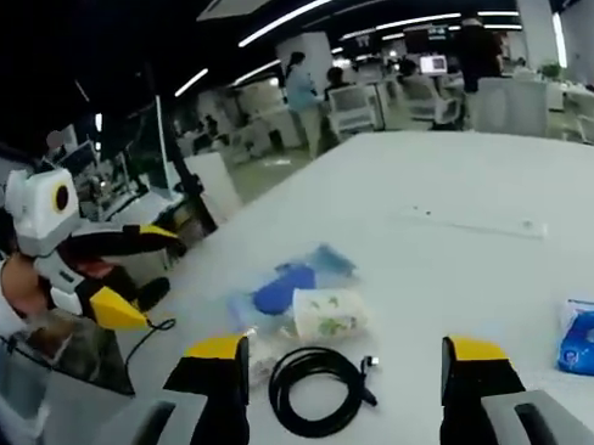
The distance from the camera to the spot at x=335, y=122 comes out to two hundred eighty-eight centimetres.
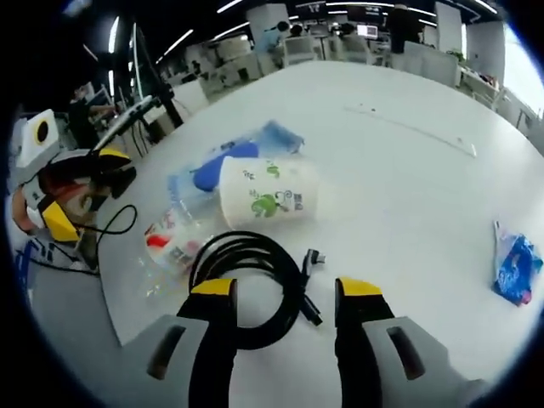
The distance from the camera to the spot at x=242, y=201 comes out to fourteen centimetres.
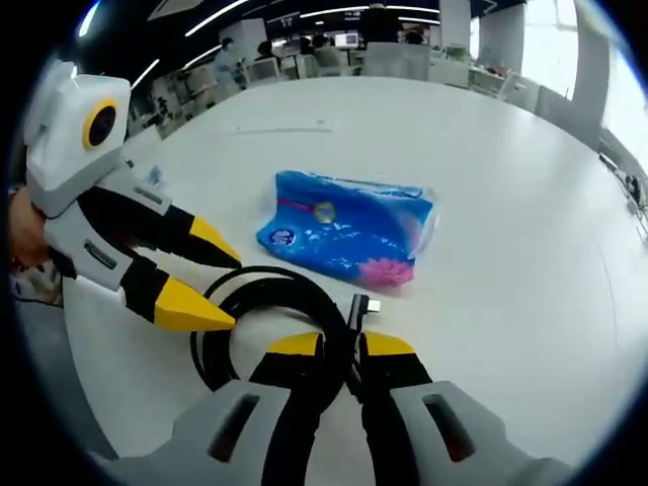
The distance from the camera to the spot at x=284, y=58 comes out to two hundred forty-three centimetres.
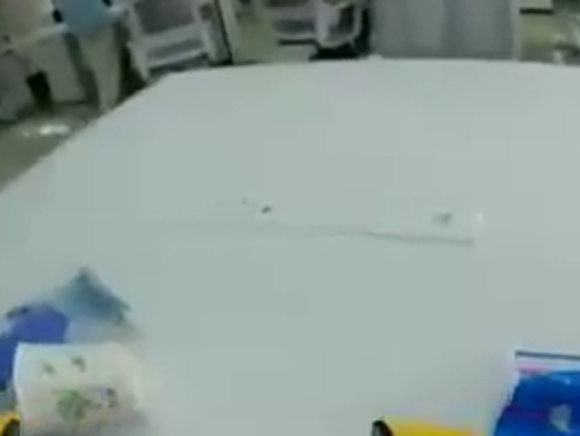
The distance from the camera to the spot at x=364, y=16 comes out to two hundred seventy-six centimetres.
